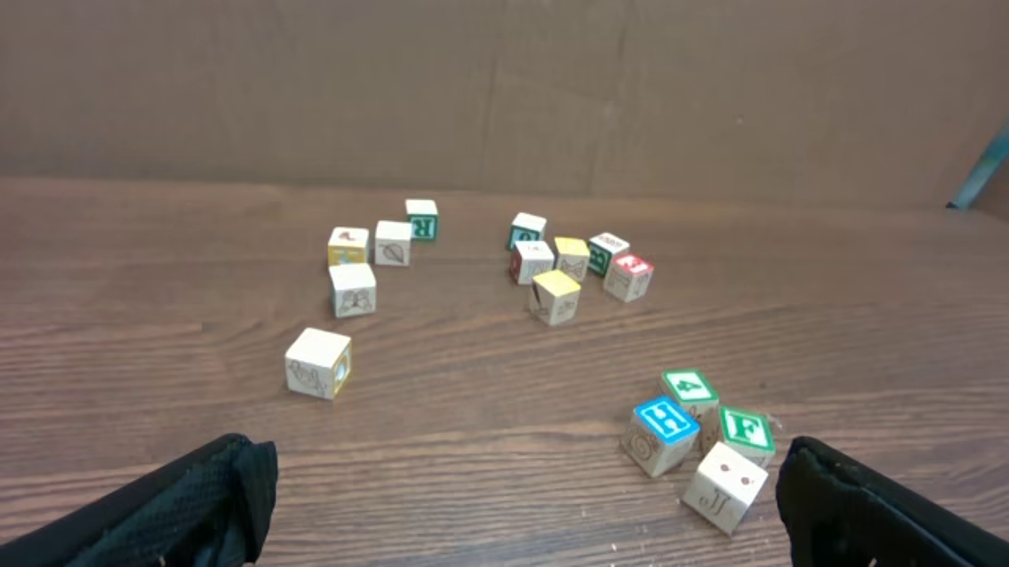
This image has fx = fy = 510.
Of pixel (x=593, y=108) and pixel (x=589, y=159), pixel (x=589, y=159) is lower.
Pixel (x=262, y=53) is 13.3 cm above the tabletop.
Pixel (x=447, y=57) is 14.9 cm above the tabletop.
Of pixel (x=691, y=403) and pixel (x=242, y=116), pixel (x=242, y=116) is higher.
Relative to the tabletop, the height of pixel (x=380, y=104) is 9.3 cm.
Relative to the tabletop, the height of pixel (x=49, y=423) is 0.0 cm.
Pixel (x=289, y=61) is 12.9 cm above the tabletop.
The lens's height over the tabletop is 24.9 cm.
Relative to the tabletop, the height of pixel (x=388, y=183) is 0.0 cm.
